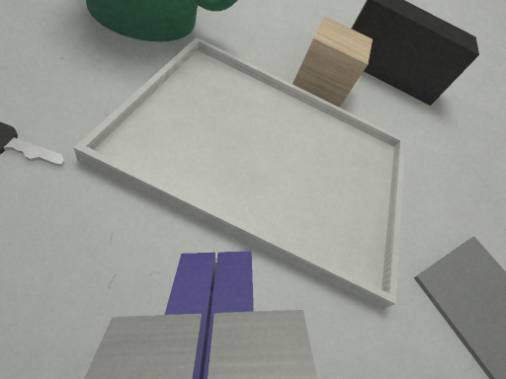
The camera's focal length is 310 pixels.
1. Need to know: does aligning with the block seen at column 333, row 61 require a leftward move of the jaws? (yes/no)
No
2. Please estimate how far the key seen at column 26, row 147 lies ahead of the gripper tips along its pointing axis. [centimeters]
~7.9 centimeters
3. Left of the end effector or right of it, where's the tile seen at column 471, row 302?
Right
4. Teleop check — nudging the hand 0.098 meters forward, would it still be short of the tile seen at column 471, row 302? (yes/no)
No
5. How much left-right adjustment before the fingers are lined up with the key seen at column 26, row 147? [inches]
4.0 inches to the left
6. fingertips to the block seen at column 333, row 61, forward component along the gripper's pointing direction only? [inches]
~6.8 inches
